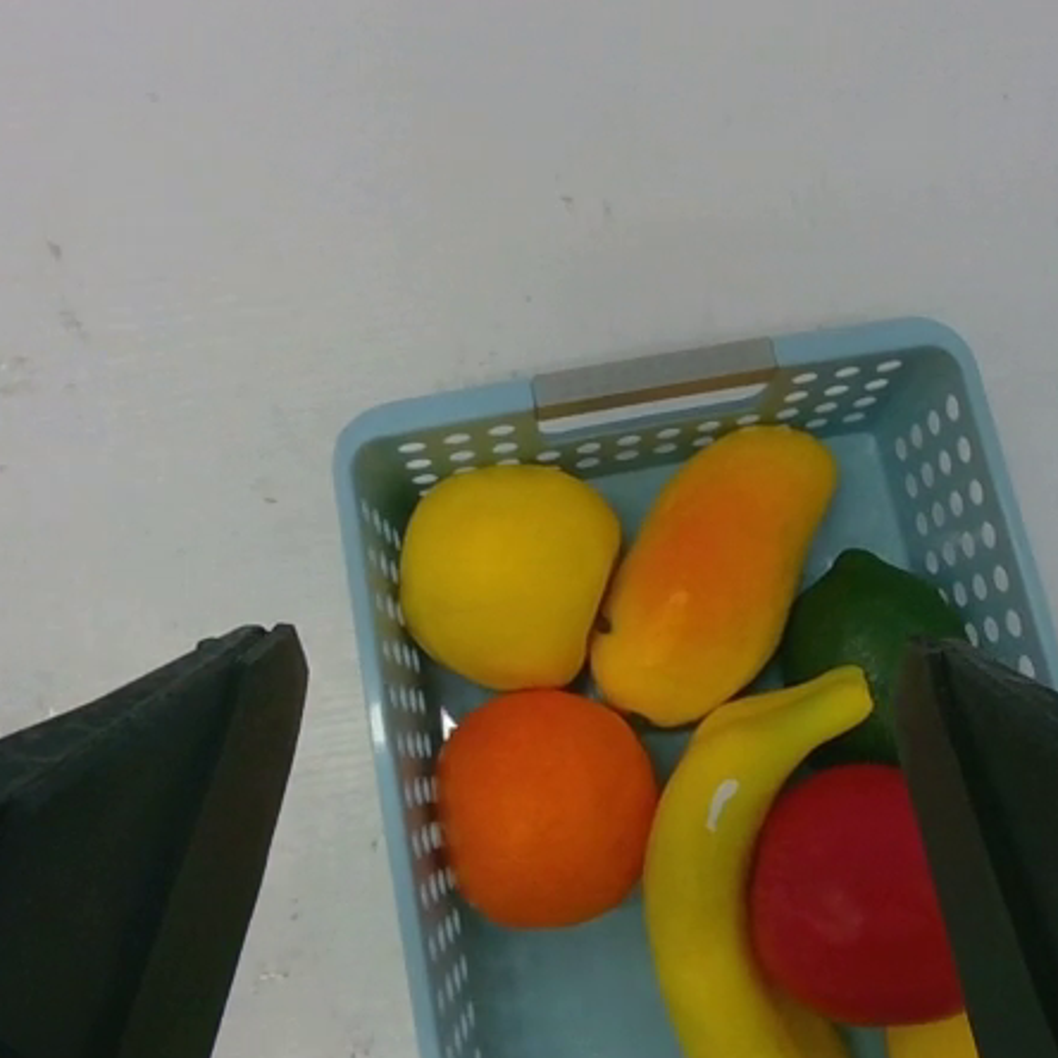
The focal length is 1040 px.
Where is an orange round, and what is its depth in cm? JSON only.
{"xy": [549, 782], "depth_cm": 31.4}
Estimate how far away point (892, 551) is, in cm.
40.7
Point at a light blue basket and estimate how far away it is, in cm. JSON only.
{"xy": [534, 999], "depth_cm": 36.3}
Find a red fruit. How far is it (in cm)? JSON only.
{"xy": [842, 897], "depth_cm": 28.8}
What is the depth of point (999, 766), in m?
0.111
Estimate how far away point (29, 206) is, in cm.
42.1
